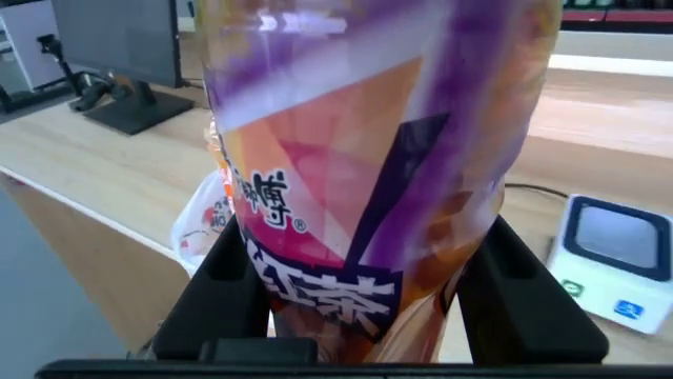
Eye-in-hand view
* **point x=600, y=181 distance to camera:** 0.54 m
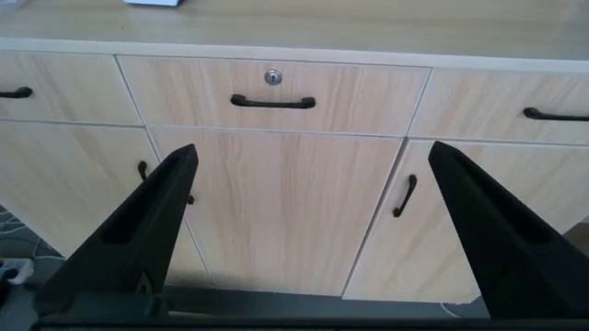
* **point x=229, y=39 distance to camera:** 0.42 m
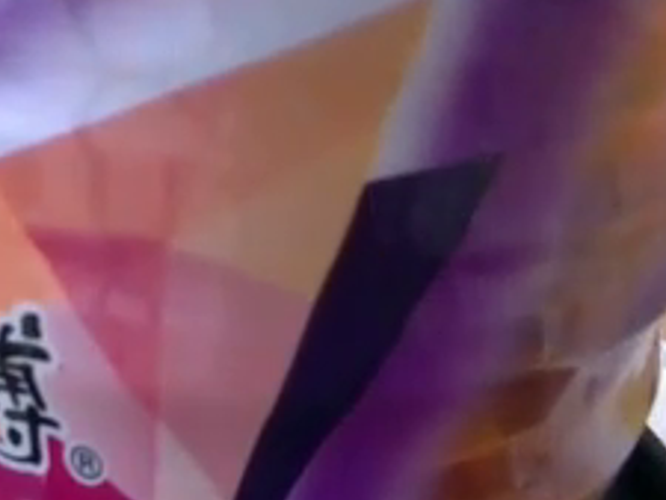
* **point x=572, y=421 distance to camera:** 0.07 m
